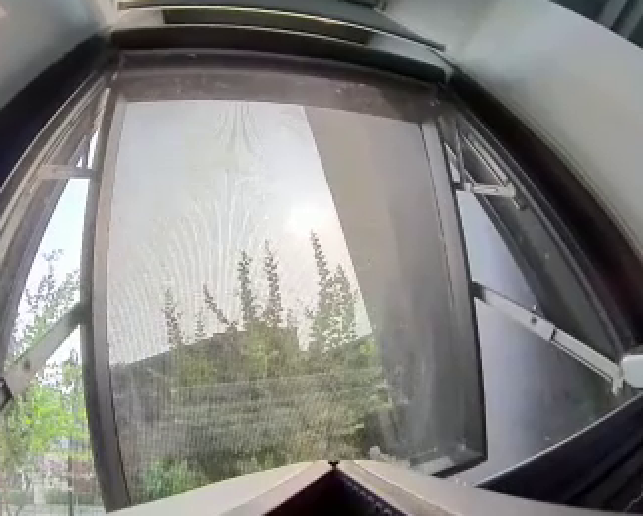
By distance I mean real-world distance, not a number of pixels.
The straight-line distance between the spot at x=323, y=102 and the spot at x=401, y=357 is 21.1 in.
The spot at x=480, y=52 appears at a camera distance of 22.5 in.
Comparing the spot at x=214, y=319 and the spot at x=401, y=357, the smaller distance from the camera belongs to the spot at x=214, y=319.
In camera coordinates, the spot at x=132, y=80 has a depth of 19.1 in.
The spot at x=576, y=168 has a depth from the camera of 15.2 in.
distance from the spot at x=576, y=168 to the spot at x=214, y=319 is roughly 24.5 in
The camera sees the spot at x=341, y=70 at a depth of 22.3 in.
